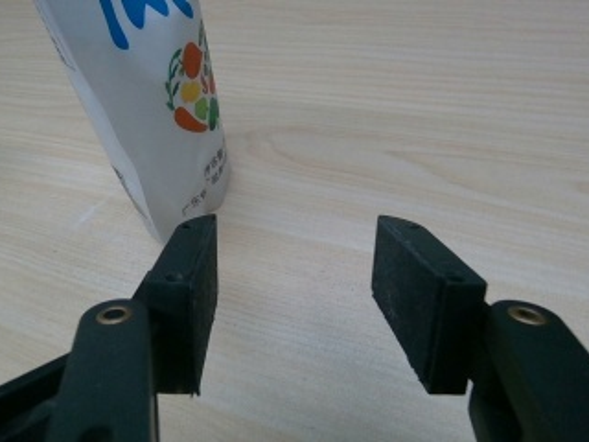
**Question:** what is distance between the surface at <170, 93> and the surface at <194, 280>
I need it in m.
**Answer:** 0.093

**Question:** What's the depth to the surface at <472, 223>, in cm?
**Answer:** 18.8

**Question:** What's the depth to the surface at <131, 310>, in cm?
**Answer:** 6.7

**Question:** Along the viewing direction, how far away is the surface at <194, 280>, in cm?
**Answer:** 7.4

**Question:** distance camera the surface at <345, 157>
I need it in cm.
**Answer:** 22.3

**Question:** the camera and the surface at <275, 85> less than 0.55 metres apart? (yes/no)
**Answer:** yes

